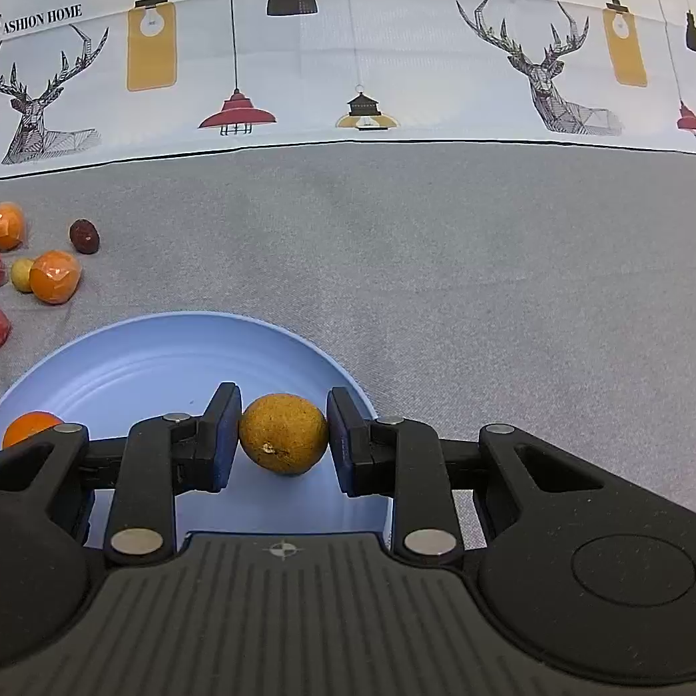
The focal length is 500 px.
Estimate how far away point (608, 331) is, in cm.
26.6
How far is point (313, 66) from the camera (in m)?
0.53
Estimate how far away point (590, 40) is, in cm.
50.8
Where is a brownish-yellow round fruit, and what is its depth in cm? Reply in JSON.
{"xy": [283, 432], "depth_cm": 12.5}
